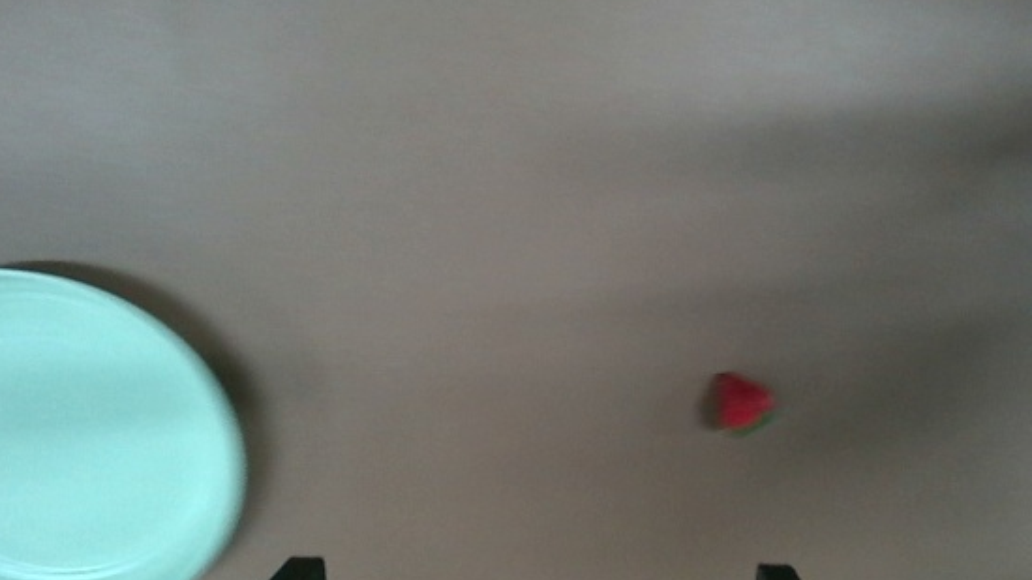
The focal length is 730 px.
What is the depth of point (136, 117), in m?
0.35
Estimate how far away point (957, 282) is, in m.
0.44
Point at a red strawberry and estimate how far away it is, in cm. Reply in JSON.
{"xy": [742, 404], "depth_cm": 42.0}
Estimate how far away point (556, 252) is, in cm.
39.7
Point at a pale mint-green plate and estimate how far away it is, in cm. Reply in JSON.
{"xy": [113, 451], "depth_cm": 38.2}
